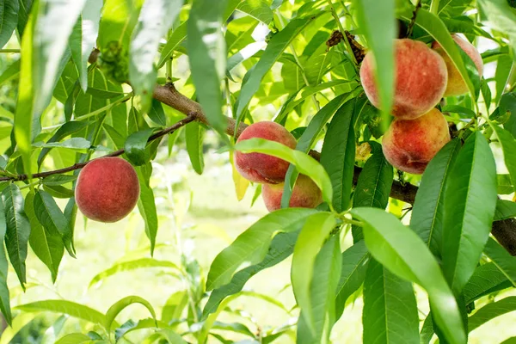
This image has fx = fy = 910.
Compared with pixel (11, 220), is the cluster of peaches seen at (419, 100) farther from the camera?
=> No.
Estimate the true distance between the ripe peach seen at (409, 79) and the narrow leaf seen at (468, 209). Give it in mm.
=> 132 mm.
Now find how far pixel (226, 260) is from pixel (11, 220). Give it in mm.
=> 297 mm.
